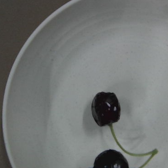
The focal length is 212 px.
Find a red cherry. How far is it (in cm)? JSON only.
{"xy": [106, 108], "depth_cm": 15.9}
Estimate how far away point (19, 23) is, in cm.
18.0
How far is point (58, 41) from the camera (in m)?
0.167
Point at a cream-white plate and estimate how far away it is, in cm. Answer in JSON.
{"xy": [38, 47], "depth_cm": 15.9}
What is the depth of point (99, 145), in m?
0.184
